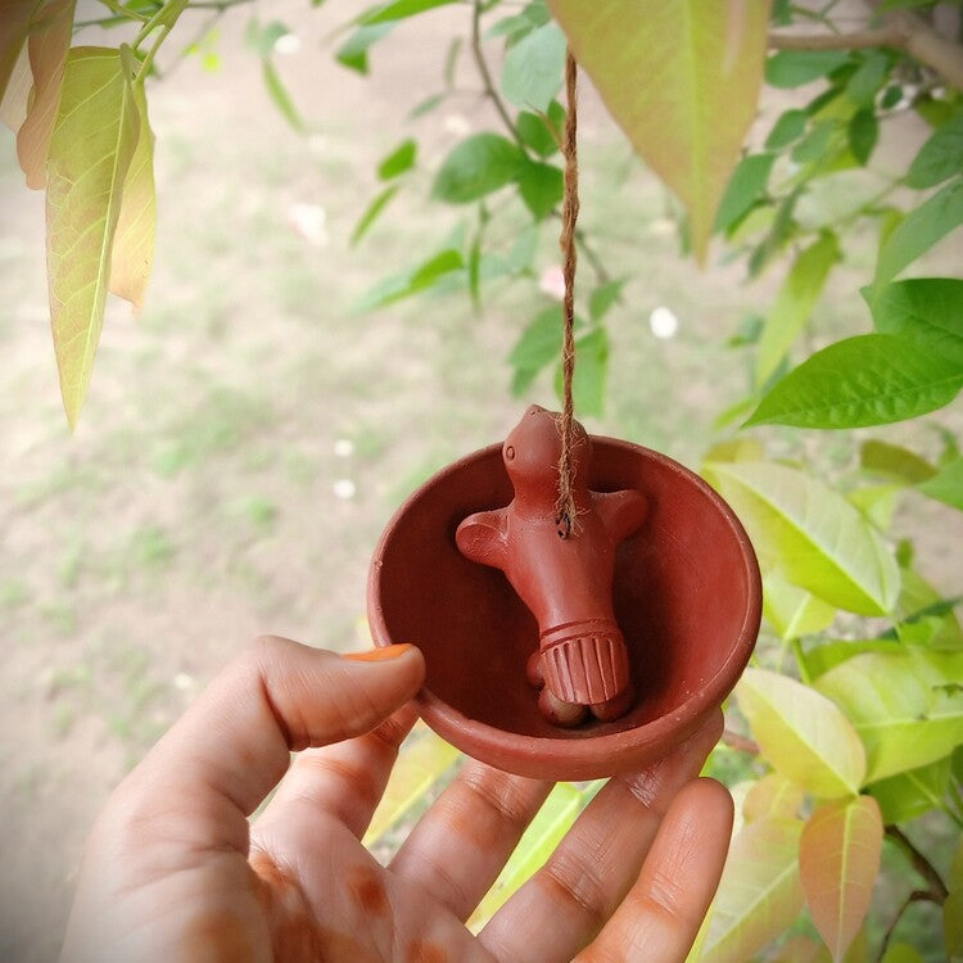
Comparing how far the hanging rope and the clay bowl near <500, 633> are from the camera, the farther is the clay bowl.
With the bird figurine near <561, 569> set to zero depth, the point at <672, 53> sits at -125 mm.
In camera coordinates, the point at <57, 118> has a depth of 242 mm.
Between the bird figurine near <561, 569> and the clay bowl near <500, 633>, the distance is 45 mm.
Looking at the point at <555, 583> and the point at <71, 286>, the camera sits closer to the point at <71, 286>.
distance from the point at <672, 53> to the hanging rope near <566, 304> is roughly 89 mm
